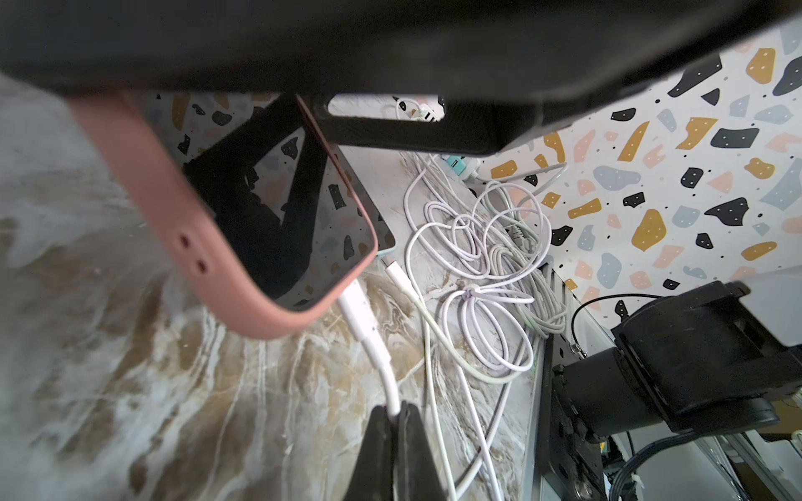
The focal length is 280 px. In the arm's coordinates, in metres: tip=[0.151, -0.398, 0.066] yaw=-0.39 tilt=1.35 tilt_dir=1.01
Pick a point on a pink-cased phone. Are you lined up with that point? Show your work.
Pink-cased phone: pixel (148, 174)
Spot straight below the gripper: (321, 459)
Offset right in the picture ~ -0.080 m
Offset up in the picture ~ 0.004 m
Picture right, in the arm's axes = (cos(yaw), sin(yaw)) = (cos(-0.39), sin(-0.39)) = (0.925, -0.380)
Picture up, in the arm's axes = (-sin(yaw), cos(yaw)) = (0.380, 0.925)
Move = offset right * picture right + offset up * picture up = -0.080 * (0.925, -0.380) + 0.004 * (0.380, 0.925) = (-0.072, 0.034) m
Goal = tip + move = (0.151, -0.398) + (-0.072, 0.034) = (0.079, -0.364) m
Length of the move = sqrt((-0.072)**2 + 0.034**2) = 0.080 m
Lined up (within 0.02 m)? 0.080 >= 0.02, so no
